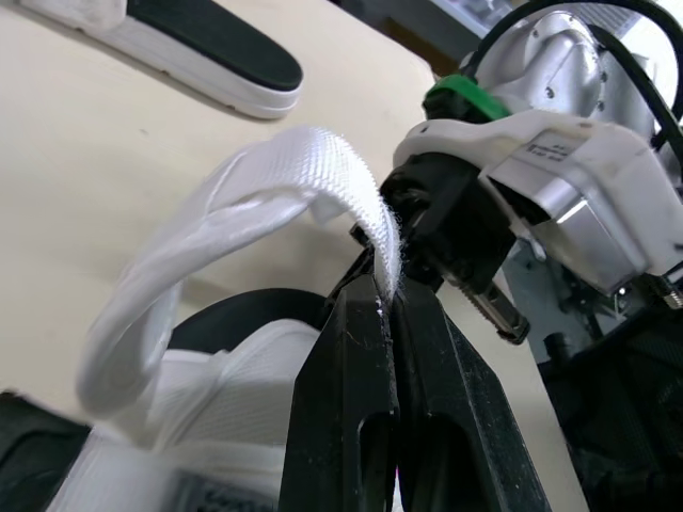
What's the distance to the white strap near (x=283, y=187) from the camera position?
74 millimeters
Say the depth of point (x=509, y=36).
180 millimeters
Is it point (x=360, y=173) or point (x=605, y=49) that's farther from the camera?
point (x=605, y=49)
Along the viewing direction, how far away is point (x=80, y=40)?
247 millimeters
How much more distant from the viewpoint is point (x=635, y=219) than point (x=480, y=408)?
47 millimeters
